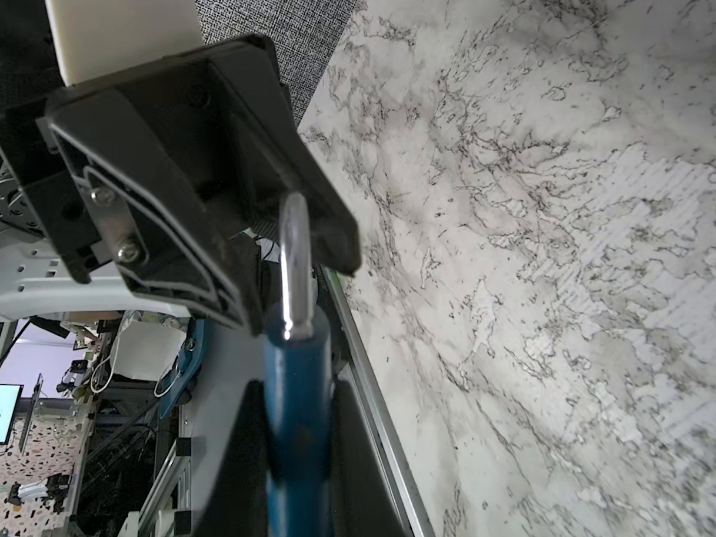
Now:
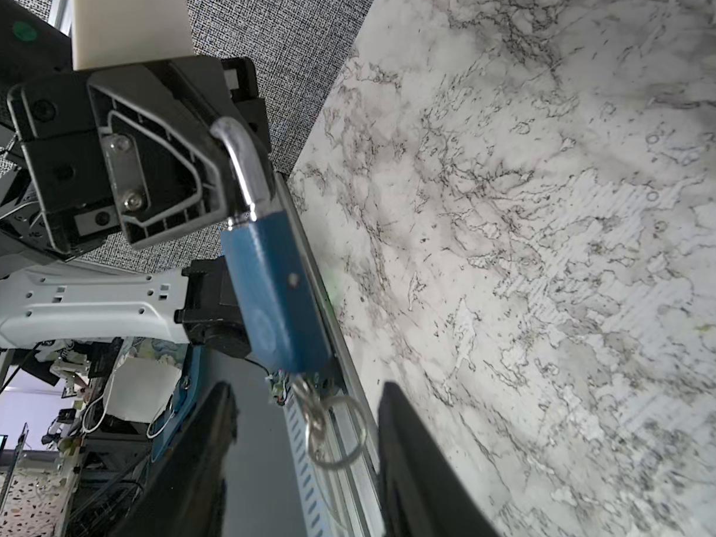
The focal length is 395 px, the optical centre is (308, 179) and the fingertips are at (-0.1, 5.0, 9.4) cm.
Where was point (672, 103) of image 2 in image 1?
out of view
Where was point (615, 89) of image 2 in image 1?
[673, 49]
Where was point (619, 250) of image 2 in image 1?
[670, 237]
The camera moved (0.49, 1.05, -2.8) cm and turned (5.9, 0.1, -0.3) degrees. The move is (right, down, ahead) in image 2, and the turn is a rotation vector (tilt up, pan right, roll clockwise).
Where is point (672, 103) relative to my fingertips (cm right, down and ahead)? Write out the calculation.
In image 1: out of view, so can't triangulate
Depth by eye ~ 21.4 cm
Right of the camera ~ 19.8 cm
Down from the camera ~ -3.9 cm
Offset = (right, down, depth) - fingertips = (19.8, -3.9, 21.4) - (-0.1, 5.0, 9.4) = (19.9, -8.9, 12.0) cm
Between the fingers? no
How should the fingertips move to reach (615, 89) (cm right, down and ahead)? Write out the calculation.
In image 1: (673, 49)
Lens distortion: small
With the camera's turn undone = (673, 49) rotated by (-5.9, -0.1, 0.3) degrees = (662, 95)
Parallax in x = 662 - 615 = 47 px
Pixels from centre = 662 - 308 = 354 px
Depth = (focal length * move right - pixels from centre * move ahead) / parallax = (395 * 0.49 - 354 * (-2.8)) / 47 = (193.55 - (-991.2)) / 47 = 1184.75 / 47 = 25.2 cm
Right of the camera ~ 19.7 cm
Down from the camera ~ -5.4 cm
Offset = (right, down, depth) - fingertips = (19.7, -5.4, 25.2) - (-0.1, 5.0, 9.4) = (19.8, -10.4, 15.8) cm
Between the fingers? no
